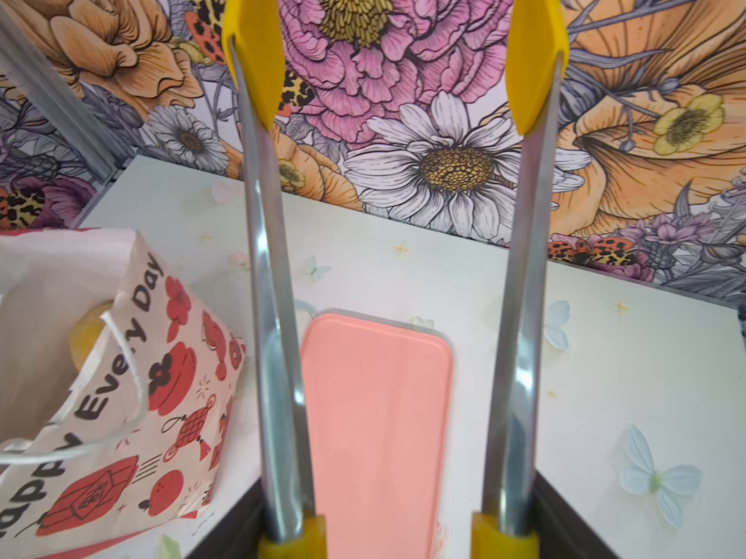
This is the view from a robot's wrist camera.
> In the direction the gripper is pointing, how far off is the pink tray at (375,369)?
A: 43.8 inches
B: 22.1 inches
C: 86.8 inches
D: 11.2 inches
D: 11.2 inches
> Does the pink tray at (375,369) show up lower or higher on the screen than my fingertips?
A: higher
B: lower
A: higher
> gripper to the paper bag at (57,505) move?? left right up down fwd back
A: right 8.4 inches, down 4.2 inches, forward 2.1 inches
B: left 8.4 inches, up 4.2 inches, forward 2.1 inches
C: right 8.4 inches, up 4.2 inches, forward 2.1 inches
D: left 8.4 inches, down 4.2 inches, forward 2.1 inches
D: left 8.4 inches, down 4.2 inches, forward 2.1 inches
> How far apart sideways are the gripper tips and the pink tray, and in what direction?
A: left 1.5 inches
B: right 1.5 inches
A: left 1.5 inches
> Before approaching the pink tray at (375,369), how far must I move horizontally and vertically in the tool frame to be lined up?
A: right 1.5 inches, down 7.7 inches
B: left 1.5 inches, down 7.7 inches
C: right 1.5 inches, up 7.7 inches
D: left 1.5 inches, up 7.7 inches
B: left 1.5 inches, down 7.7 inches
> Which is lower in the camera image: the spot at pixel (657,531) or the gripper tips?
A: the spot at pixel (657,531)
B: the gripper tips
A: the spot at pixel (657,531)
